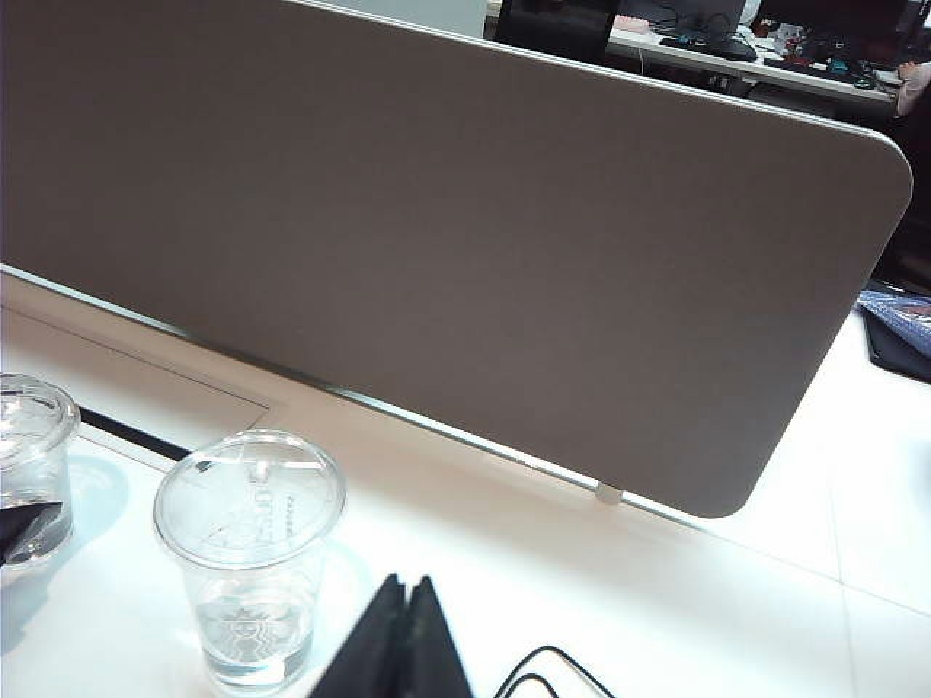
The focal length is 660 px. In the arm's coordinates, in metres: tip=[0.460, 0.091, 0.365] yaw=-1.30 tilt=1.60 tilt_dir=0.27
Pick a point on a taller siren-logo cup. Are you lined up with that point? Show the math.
Taller siren-logo cup: pixel (249, 559)
Going straight down, the gripper lands: below the image
Error right in the image ≈ -0.071 m
Error up in the image ≈ 0.159 m
Image right, in the arm's axes = (cos(yaw), sin(yaw)) = (cos(-1.30), sin(-1.30)) = (0.267, -0.964)
Image up, in the arm's axes = (-sin(yaw), cos(yaw)) = (0.964, 0.267)
Move = error right · image right + error up · image up = -0.071 · (0.267, -0.964) + 0.159 · (0.964, 0.267) = (0.134, 0.111) m
Target = tip + move = (0.460, 0.091) + (0.134, 0.111) = (0.594, 0.202) m
Distance to move = √(0.134² + 0.111²) = 0.174 m
Lined up (within 0.02 m)? 0.174 ≥ 0.02, so no
